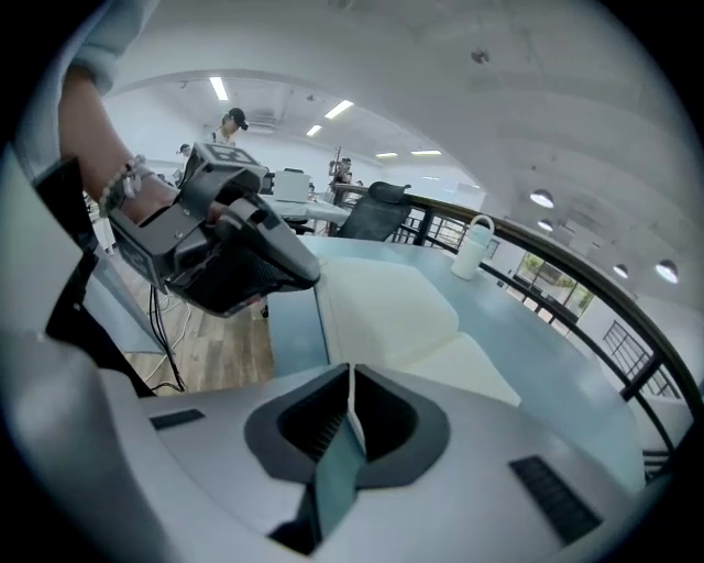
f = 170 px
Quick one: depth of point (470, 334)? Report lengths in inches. 9.9 in
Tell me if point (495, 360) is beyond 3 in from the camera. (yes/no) yes
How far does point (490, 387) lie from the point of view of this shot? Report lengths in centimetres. 14.9 cm
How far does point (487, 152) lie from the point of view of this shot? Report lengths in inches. 102.9 in
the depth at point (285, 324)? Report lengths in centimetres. 19.5 cm
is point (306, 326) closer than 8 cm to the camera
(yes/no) no
